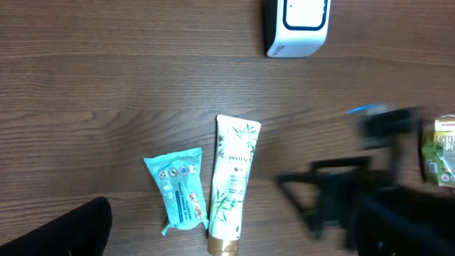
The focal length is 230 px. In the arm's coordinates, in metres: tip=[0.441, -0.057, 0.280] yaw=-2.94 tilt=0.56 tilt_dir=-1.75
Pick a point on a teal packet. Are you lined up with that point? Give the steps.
Teal packet: at (174, 167)
Going straight down, the gripper lands at: (188, 160)
Gap right in the picture ≈ -0.020 m
Gap up in the picture ≈ -0.010 m
Picture right, in the arm's axes = (cos(yaw), sin(yaw)) = (cos(-2.94), sin(-2.94)) = (-0.980, -0.200)
Picture up, in the arm's axes = (-sin(yaw), cos(yaw)) = (0.200, -0.980)
Move = gap right × picture right + gap up × picture up = -0.020 × (-0.980, -0.200) + (-0.010) × (0.200, -0.980) = (0.018, 0.014) m
New position = tip + move = (0.441, -0.057) + (0.018, 0.014) = (0.459, -0.043) m
Length of the move = √(0.018² + 0.014²) = 0.023 m
Lined up (within 0.02 m)? 0.023 ≥ 0.02, so no
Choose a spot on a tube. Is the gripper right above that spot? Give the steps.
Tube: at (237, 134)
Going straight down, the gripper lands at: (188, 160)
Gap right in the picture ≈ 0.077 m
Gap up in the picture ≈ 0.041 m
Picture right, in the arm's axes = (cos(yaw), sin(yaw)) = (cos(-2.94), sin(-2.94)) = (-0.980, -0.200)
Picture up, in the arm's axes = (-sin(yaw), cos(yaw)) = (0.200, -0.980)
Move = gap right × picture right + gap up × picture up = 0.077 × (-0.980, -0.200) + 0.041 × (0.200, -0.980) = (-0.067, -0.056) m
New position = tip + move = (0.441, -0.057) + (-0.067, -0.056) = (0.374, -0.113) m
Length of the move = √((-0.067)² + (-0.056)²) = 0.087 m
Lined up (within 0.02 m)? 0.087 ≥ 0.02, so no
